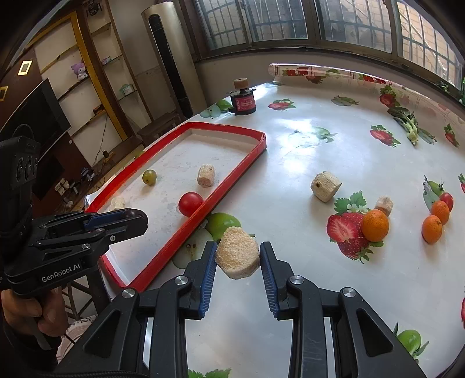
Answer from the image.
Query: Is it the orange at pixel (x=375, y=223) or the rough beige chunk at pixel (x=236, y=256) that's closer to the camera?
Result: The rough beige chunk
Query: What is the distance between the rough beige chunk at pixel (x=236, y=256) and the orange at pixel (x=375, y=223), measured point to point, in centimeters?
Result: Approximately 14.8 centimeters
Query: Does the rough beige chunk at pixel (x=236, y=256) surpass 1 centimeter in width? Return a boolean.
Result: True
